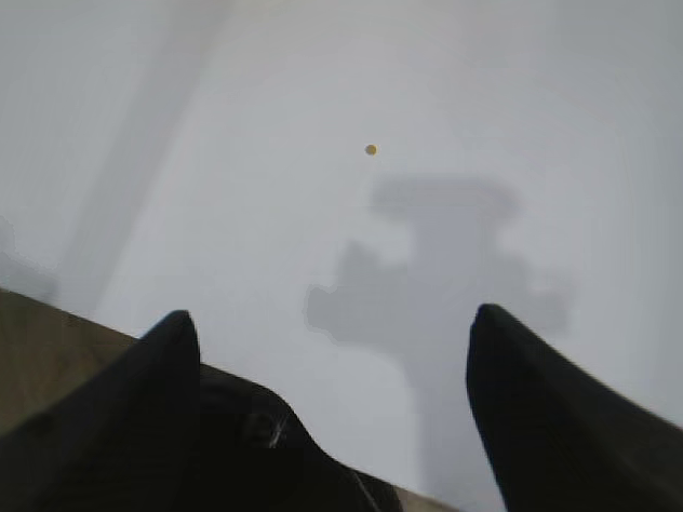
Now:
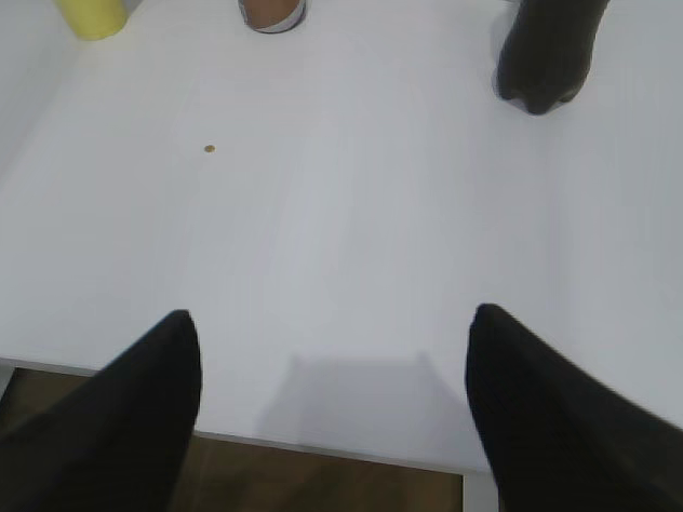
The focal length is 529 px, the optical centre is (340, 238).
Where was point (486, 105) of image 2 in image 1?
out of view
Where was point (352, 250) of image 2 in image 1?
hidden
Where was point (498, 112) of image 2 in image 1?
out of view
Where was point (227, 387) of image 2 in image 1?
[368, 436]
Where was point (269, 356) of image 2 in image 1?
[409, 416]
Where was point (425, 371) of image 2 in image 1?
hidden
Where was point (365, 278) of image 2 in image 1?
hidden
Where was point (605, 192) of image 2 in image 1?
out of view
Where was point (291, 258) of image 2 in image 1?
[439, 313]
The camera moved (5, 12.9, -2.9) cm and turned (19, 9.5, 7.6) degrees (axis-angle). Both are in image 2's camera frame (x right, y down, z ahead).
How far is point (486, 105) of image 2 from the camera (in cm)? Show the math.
In image 1: out of view, so can't triangulate
Estimated depth ≈ 37.7 cm
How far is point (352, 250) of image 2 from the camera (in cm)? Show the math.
In image 1: hidden, so can't triangulate
Estimated depth ≈ 32.0 cm
